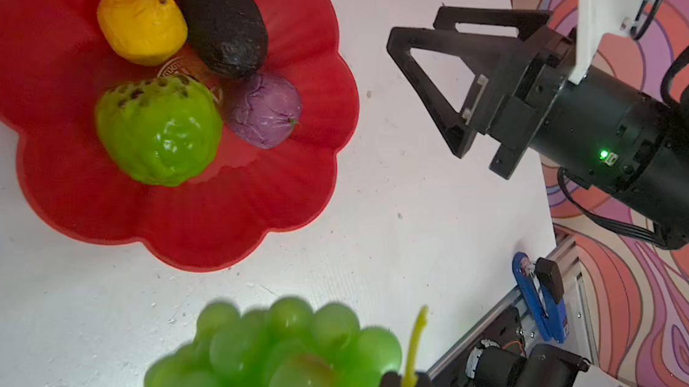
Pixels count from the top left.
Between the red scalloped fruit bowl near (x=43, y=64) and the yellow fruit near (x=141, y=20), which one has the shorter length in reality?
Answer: yellow fruit
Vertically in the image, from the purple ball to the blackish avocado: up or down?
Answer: up
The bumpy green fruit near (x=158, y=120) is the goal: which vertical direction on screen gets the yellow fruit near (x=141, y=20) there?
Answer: down
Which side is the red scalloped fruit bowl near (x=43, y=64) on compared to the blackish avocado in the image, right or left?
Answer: left
